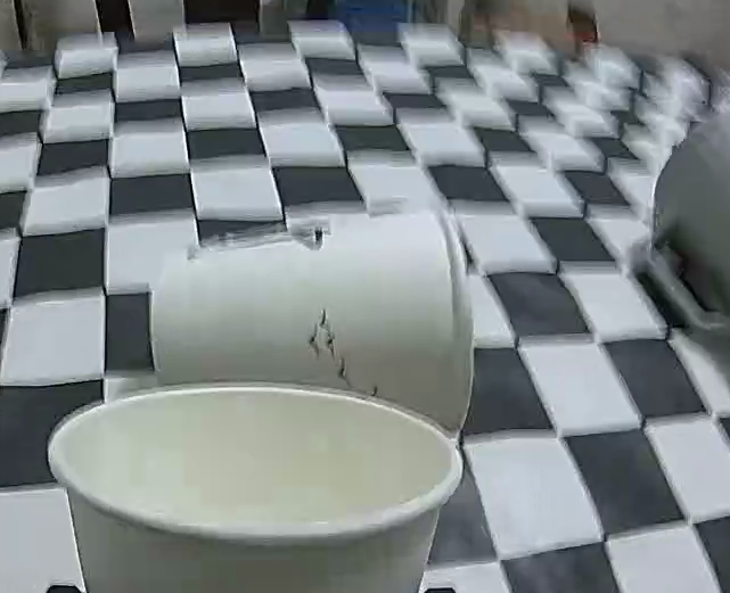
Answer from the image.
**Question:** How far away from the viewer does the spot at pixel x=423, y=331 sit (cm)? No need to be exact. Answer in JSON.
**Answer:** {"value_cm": 17}

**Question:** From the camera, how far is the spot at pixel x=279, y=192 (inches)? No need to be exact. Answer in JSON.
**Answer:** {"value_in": 11}

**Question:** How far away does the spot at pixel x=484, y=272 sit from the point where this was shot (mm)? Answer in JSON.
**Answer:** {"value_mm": 268}

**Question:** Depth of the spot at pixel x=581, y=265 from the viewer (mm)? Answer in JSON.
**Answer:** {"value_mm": 282}

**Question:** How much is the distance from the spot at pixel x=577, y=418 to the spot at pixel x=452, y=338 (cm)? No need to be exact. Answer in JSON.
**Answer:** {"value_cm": 7}

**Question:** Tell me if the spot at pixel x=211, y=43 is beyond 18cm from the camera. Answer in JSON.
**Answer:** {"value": true}

